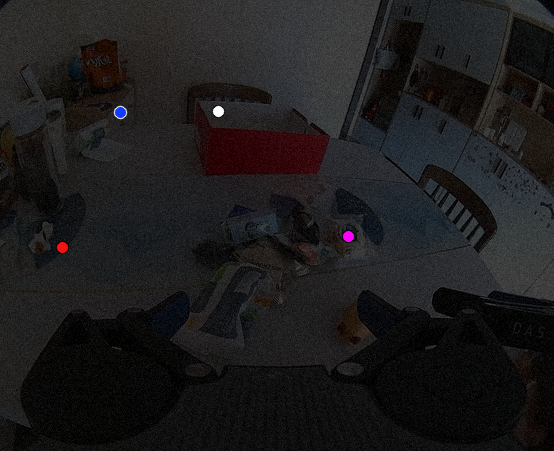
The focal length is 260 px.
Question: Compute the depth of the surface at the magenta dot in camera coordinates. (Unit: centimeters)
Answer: 41.4 cm.

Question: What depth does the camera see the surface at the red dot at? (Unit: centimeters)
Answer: 30.1 cm.

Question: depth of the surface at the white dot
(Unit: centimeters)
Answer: 62.5 cm.

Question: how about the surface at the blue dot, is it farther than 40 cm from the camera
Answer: Yes.

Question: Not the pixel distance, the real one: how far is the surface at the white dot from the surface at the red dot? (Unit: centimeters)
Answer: 50.2 cm.

